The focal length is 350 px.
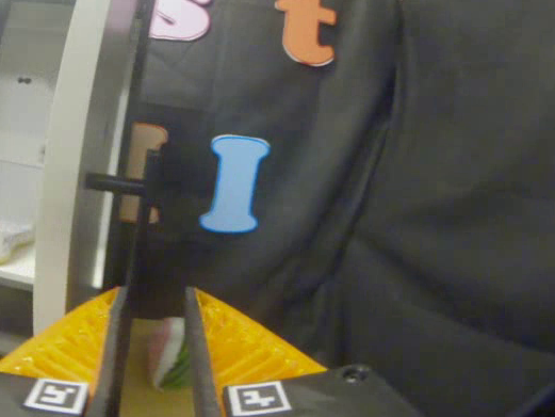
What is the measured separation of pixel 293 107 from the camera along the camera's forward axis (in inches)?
36.78

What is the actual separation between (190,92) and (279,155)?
1.042ft

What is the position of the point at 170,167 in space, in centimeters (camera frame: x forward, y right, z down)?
(91.4, -28.9, -12.5)

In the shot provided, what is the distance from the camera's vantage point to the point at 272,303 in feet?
3.58

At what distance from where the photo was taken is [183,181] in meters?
0.93

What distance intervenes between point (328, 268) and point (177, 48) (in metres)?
0.86

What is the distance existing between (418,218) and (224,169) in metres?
0.54

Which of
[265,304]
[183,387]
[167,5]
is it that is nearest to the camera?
[183,387]

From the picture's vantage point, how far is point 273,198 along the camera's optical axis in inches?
39.28

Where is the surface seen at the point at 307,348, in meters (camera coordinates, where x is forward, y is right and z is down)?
(1.140, 0.137, 0.558)

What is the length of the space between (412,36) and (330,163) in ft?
1.61

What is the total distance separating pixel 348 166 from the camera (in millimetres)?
975

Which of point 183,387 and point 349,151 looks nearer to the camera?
point 183,387

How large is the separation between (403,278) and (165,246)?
2.187 feet

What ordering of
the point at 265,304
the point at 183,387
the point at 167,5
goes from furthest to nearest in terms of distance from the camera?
the point at 265,304 > the point at 167,5 > the point at 183,387

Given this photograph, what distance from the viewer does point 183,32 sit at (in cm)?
81.5

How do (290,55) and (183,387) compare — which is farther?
(290,55)

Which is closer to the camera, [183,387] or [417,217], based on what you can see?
[183,387]

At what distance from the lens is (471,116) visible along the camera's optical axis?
0.72m

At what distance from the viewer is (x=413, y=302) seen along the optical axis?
0.82 metres

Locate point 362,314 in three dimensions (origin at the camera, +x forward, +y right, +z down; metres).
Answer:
(0.954, 0.262, 0.349)

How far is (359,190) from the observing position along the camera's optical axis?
99.4 centimetres

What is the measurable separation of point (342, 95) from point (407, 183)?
12.86 inches
